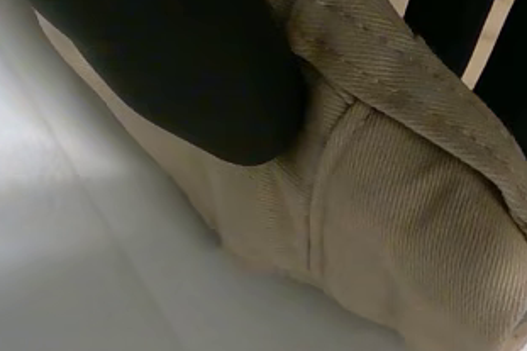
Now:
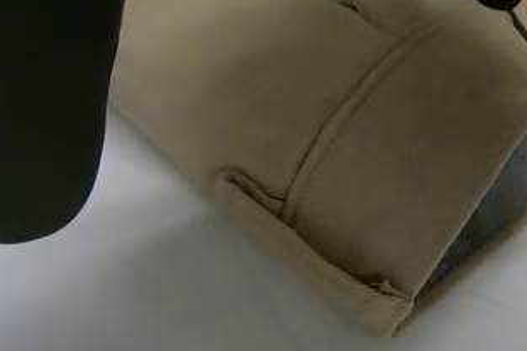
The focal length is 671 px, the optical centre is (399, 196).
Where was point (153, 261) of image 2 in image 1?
out of view
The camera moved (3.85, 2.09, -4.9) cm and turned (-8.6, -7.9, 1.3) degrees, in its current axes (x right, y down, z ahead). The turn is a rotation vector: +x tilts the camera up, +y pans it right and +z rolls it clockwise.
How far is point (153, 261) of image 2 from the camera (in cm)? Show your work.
Same point in image 1: out of view, so can't triangulate
Depth by eye ≈ 17.0 cm
